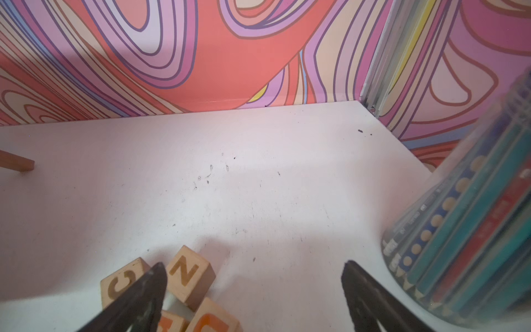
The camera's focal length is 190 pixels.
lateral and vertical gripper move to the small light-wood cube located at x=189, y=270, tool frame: left: 5.6 cm, down: 4.8 cm
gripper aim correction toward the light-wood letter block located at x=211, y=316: left: 3.2 cm, down: 5.5 cm
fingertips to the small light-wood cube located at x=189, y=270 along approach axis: 3.5 cm
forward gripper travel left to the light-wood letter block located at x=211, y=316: 0.8 cm
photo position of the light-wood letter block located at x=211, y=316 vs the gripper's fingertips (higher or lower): lower
